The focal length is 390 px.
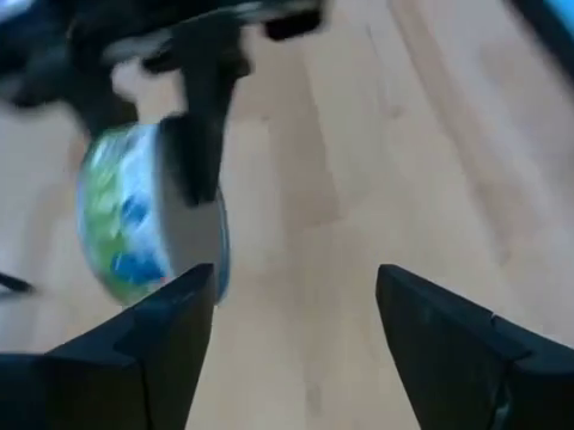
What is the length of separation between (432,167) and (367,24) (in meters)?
0.190

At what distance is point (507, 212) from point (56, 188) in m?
0.421

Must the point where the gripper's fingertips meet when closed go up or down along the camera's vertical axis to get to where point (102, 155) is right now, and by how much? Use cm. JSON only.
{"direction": "up", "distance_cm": 4.2}

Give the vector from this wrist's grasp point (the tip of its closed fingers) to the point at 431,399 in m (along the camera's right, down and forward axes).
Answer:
(0.028, 0.018, -0.028)

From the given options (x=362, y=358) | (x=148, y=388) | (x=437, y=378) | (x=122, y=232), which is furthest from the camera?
(x=362, y=358)

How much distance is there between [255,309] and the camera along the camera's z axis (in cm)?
28.3

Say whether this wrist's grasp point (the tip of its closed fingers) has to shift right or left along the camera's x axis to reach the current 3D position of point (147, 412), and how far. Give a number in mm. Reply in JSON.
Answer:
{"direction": "left", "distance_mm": 24}

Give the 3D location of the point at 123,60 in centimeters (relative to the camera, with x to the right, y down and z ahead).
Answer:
(-7.9, -7.5, 18.2)

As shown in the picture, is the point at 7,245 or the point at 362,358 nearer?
the point at 362,358

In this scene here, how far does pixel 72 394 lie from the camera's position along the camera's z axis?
0.038 m

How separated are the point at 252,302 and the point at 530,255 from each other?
0.188m

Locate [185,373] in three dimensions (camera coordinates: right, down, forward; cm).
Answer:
(-2.2, 3.4, 8.1)

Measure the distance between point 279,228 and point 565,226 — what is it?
193mm

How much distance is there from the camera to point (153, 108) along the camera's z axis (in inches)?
16.67

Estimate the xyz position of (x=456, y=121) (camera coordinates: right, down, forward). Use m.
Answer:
(0.136, -0.076, 0.323)

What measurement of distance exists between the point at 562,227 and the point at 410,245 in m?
0.094

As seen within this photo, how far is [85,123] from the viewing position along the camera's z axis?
0.175 meters

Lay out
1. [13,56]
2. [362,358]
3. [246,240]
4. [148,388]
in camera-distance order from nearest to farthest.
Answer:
1. [148,388]
2. [13,56]
3. [362,358]
4. [246,240]

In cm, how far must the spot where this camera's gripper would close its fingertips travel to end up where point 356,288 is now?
17.3

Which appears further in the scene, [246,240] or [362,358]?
[246,240]

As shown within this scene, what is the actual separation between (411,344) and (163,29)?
164 mm

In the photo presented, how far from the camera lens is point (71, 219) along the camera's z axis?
1.227ft

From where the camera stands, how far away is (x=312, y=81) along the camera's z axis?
0.384 meters

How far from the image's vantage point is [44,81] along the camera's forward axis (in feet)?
0.542

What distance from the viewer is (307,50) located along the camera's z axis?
1.335 ft

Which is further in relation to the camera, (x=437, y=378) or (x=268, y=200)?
(x=268, y=200)

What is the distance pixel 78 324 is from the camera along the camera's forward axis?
0.313m
